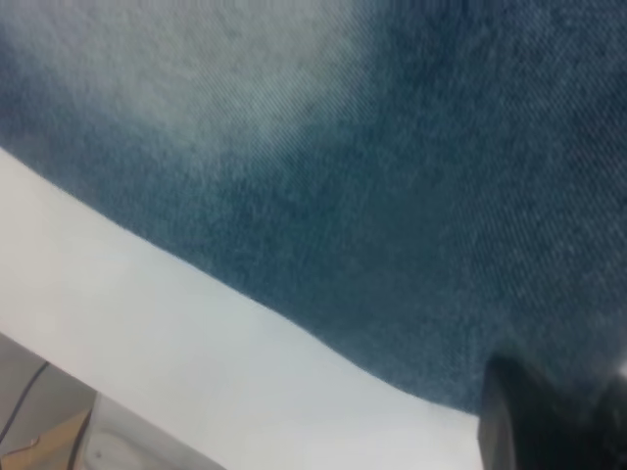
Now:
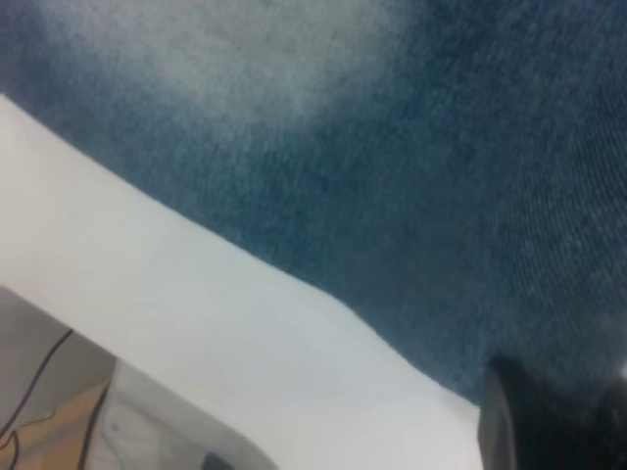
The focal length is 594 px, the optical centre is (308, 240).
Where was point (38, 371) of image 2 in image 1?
[20, 400]
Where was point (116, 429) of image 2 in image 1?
[99, 457]
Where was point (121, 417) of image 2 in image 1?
[105, 445]
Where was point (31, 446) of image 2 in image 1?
out of view
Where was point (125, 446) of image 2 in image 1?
out of view
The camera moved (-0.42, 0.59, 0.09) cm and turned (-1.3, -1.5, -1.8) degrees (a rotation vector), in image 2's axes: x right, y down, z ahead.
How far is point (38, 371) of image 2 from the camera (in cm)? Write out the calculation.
Same point in image 1: (20, 400)
Lens distortion: small
Corrected for the turn = (20, 400) rotated by (1.3, 1.5, 1.8) degrees = (36, 375)
Parallax in y = 375 - 371 = 4 px, too small to triangulate
Estimated depth ~ 81.5 cm
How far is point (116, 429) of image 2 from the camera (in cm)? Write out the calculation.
Same point in image 1: (99, 457)
Lens distortion: small
Corrected for the turn = (99, 457) rotated by (1.3, 1.5, 1.8) degrees = (112, 434)
Parallax in y = 434 - 429 = 5 px, too small to triangulate
Estimated depth ~ 62.8 cm
